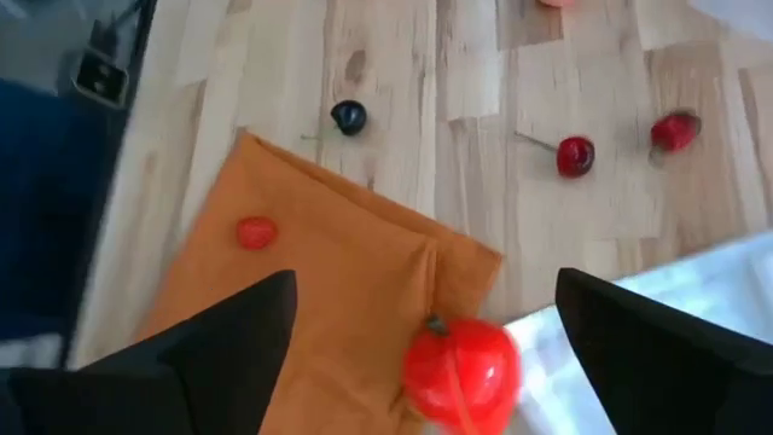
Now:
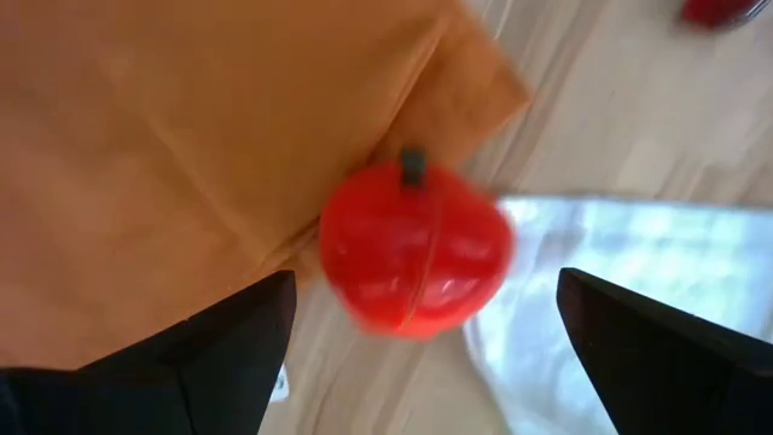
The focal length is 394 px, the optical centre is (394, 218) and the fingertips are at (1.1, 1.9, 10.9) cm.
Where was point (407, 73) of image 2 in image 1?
[423, 276]
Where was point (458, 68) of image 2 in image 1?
[453, 259]
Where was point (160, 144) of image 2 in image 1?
[313, 367]
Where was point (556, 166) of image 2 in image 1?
[540, 284]
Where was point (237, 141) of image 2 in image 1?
[351, 349]
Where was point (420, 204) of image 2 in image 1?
[448, 344]
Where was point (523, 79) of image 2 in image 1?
[493, 246]
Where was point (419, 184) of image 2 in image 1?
[448, 332]
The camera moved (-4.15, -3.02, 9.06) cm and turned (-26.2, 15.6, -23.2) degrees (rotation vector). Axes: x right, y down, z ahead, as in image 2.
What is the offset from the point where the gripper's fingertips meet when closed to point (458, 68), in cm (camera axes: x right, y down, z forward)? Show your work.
Match in image 1: (453, 259)
Lens distortion: small
Without the rotation = (453, 259) rotated by (26.2, -15.6, 23.2) degrees = (363, 76)
Disparity in x = 363 - 458 = -95 px
Pixels from centre = 363 - 394 = -31 px
Depth = (focal length · move right - pixels from centre · move ahead) / disparity = (394 · (-4.15) - (-31) · 9.06) / (-95) = (-1635.1 - (-280.86)) / (-95) = -1354.24 / (-95) = 14.3 cm
Right of the camera = (x - centre x) · depth / focal length = (458 - 394) · 14.3 / 394 = 2.3 cm
Down from the camera = (y - centre y) · depth / focal length = (68 - 218) · 14.3 / 394 = -5.4 cm
From the fingertips = (right, down, depth) - fingertips = (2.3, -5.4, 14.3) - (1.1, 1.9, 10.9) = (1.2, -7.3, 3.4) cm
Is that point where the fingertips would close? no
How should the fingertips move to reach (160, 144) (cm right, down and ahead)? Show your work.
Match in image 1: (313, 367)
Lens distortion: small, but there's too little parallax to triangulate reliably
Estimated depth ≈ 14.9 cm
Right of the camera = (x - centre x) · depth / focal length = (160 - 394) · 14.9 / 394 = -8.8 cm
Down from the camera = (y - centre y) · depth / focal length = (144 - 218) · 14.9 / 394 = -2.8 cm
From the fingertips = (right, down, depth) - fingertips = (-8.8, -2.8, 14.9) - (1.1, 1.9, 10.9) = (-9.9, -4.7, 4.0) cm
Is that point where the fingertips would close? no
